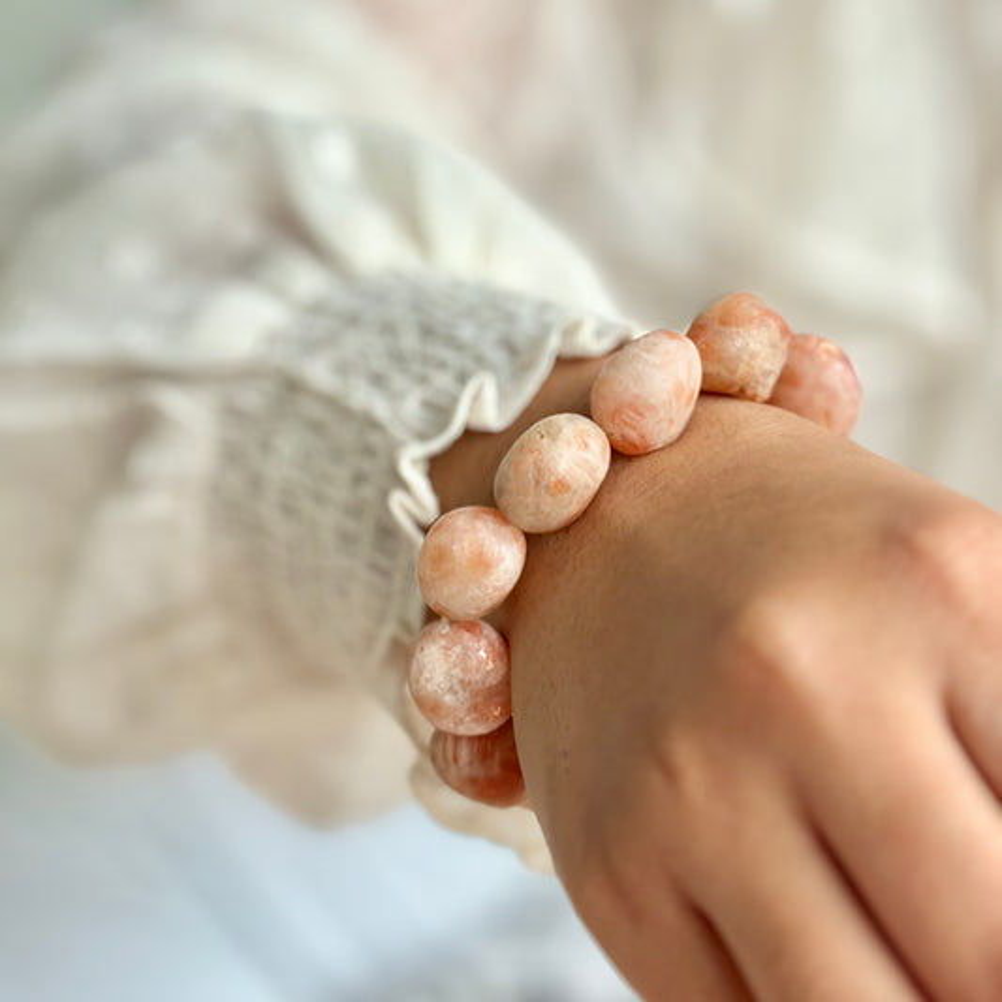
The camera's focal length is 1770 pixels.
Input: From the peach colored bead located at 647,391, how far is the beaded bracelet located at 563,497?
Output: 1.6 cm
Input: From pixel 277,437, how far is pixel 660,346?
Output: 8.6 cm
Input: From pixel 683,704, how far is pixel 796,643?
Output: 1.4 cm
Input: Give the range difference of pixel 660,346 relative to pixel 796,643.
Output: 3.1 cm
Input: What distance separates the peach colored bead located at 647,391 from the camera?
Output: 21.5 cm
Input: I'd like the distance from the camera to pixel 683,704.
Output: 19.2 cm
